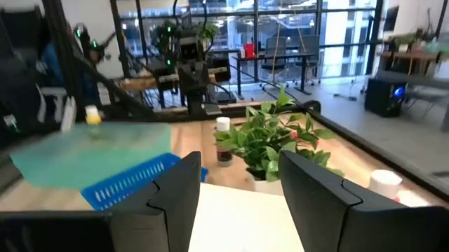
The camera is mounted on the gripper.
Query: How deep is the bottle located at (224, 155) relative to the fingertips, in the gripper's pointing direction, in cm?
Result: 32.4 cm in the pointing direction.
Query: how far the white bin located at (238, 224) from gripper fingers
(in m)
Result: The gap is 0.158 m.
